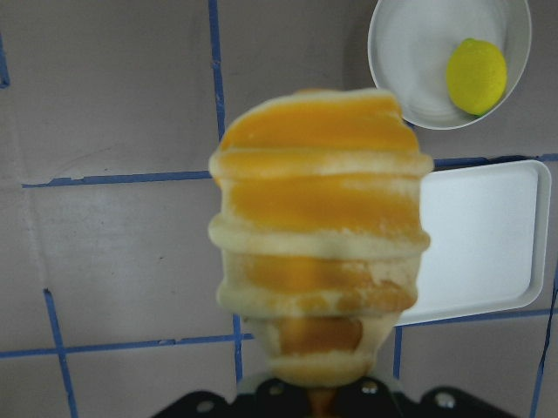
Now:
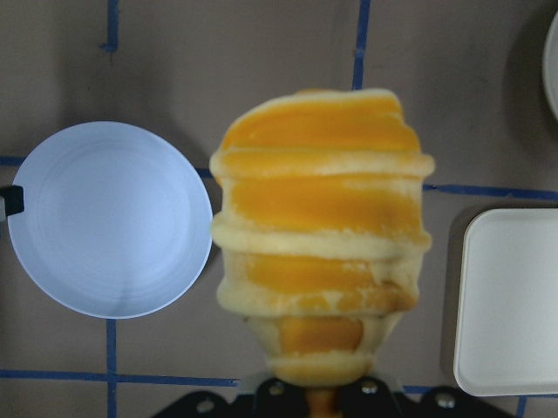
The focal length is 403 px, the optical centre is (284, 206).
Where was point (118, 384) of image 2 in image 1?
[67, 355]
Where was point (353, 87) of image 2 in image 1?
[216, 94]
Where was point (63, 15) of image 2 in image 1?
out of view
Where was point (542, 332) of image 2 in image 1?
hidden
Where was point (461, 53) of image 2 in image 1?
[303, 54]
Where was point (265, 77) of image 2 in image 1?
[139, 93]
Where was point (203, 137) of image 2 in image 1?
[97, 149]
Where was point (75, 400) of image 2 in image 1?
[34, 371]
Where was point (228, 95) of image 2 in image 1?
[111, 112]
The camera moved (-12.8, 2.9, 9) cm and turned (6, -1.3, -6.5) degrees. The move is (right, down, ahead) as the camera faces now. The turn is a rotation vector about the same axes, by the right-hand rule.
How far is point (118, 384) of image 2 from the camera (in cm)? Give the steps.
In image 1: (67, 355)
Lens distortion: small
With the camera's turn undone = (67, 355) rotated by (-6, 1.3, 6.5) degrees = (52, 376)
Parallax in x = 52 - 118 = -66 px
Pixels from centre = 52 - 284 = -232 px
Depth = (focal length · move right - pixels from centre · move ahead) / parallax = (403 · (-12.8) - (-232) · 9) / (-66) = (-5158.4 - (-2088)) / (-66) = -3070.4 / (-66) = 46.5 cm
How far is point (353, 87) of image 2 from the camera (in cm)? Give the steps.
In image 1: (216, 94)
Lens distortion: small
With the camera's turn undone = (216, 94) rotated by (-6, 1.3, 6.5) degrees = (237, 132)
Parallax in x = 237 - 353 = -116 px
Pixels from centre = 237 - 284 = -47 px
Depth = (focal length · move right - pixels from centre · move ahead) / parallax = (403 · (-12.8) - (-47) · 9) / (-116) = (-5158.4 - (-423)) / (-116) = -4735.4 / (-116) = 40.8 cm
